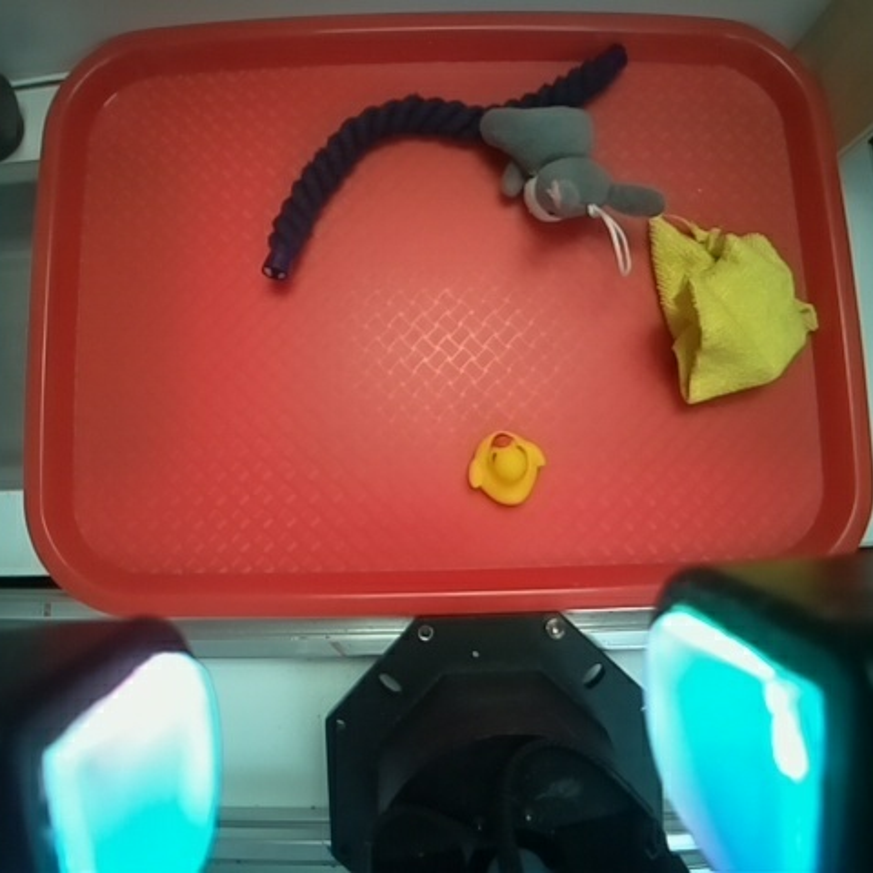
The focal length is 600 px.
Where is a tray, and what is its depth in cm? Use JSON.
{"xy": [251, 493], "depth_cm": 28.2}
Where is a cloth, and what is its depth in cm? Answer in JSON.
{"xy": [726, 310], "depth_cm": 26.9}
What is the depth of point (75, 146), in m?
0.291
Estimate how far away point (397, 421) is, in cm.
28.6
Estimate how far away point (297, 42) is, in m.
0.291
